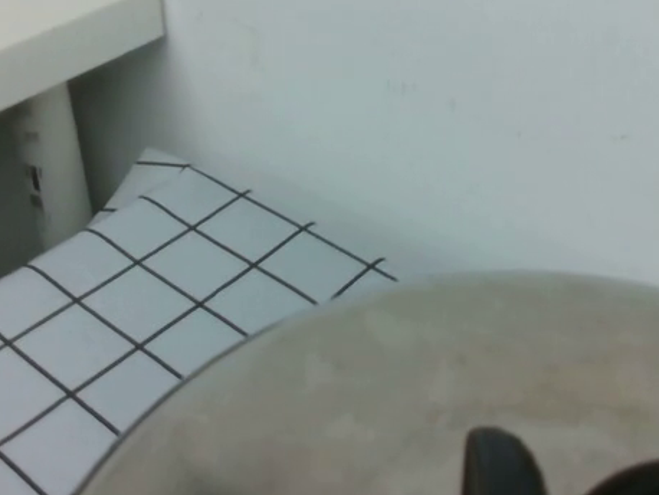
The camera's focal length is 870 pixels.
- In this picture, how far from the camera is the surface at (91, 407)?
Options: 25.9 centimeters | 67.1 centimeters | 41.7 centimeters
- 41.7 centimeters
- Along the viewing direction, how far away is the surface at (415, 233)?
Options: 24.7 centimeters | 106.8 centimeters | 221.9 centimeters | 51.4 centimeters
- 51.4 centimeters
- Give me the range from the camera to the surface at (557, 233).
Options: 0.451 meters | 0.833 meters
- 0.451 meters
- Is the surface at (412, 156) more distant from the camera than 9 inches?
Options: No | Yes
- Yes
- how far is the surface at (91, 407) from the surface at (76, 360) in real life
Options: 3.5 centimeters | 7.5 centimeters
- 3.5 centimeters
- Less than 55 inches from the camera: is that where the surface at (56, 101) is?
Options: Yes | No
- Yes
